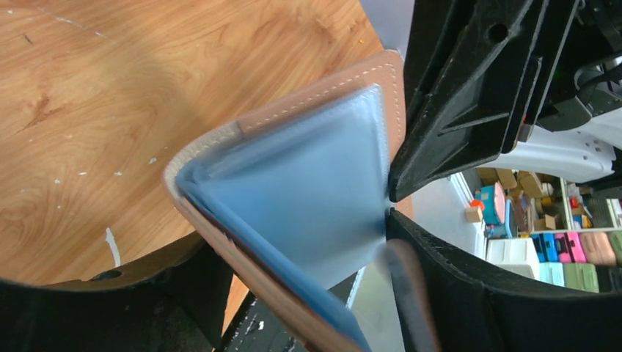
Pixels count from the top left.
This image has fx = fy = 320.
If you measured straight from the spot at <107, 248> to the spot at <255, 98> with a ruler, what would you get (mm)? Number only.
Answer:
196
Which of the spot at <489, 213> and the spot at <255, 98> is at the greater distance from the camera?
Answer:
spot at <489, 213>
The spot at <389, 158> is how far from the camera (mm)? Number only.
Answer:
128
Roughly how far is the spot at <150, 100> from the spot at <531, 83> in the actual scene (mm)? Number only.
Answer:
255
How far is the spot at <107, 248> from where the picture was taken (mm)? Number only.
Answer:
210
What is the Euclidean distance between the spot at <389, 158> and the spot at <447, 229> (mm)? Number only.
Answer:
615
